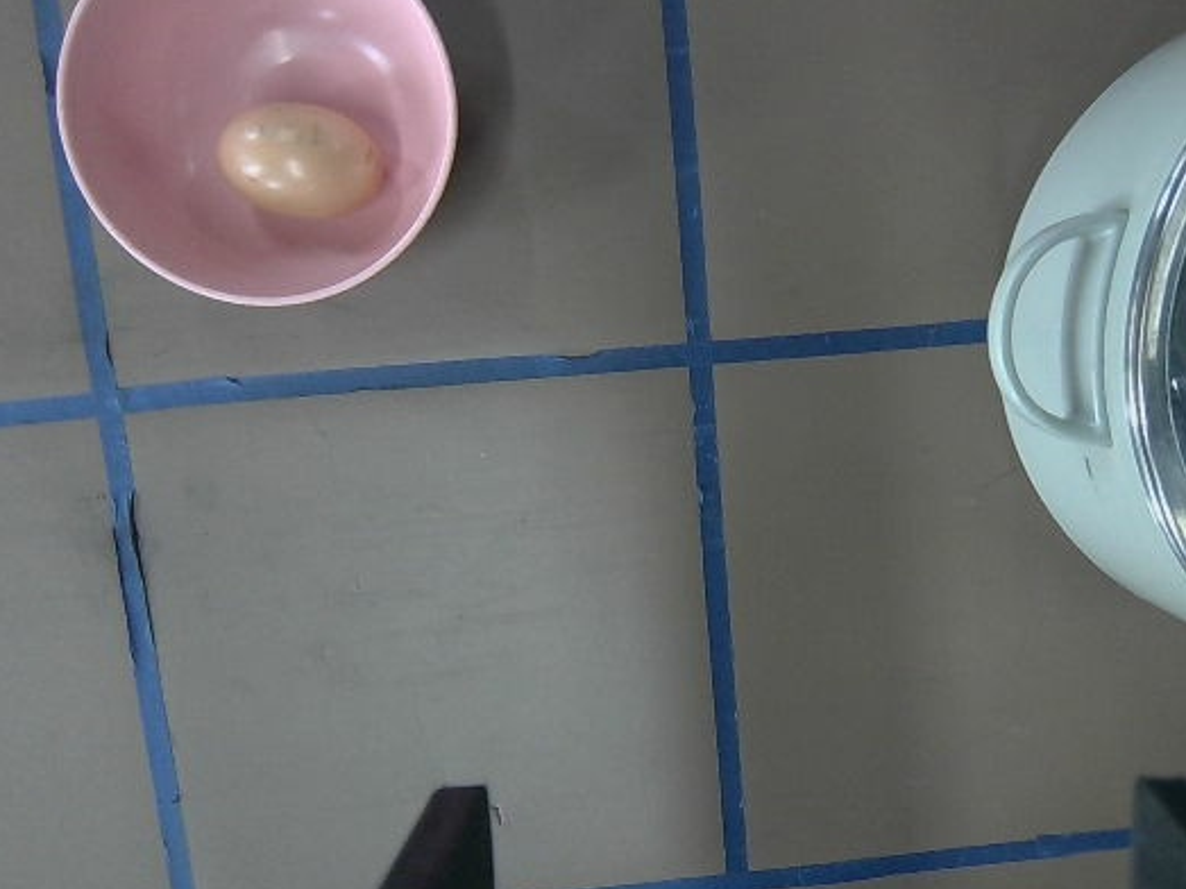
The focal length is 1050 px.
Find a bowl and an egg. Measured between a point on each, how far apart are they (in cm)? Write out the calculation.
Bowl: at (128, 225), depth: about 36.4 cm
Egg: at (298, 157), depth: about 39.8 cm
Offset across the image: about 5.6 cm
Depth offset = 39.8 - 36.4 = 3.4 cm
Distance = sqrt(offset across the image^2 + depth offset^2) = sqrt(5.6^2 + 3.4^2) = 6.6 cm
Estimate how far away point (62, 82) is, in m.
0.35
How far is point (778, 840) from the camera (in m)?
0.47
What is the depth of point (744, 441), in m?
0.44
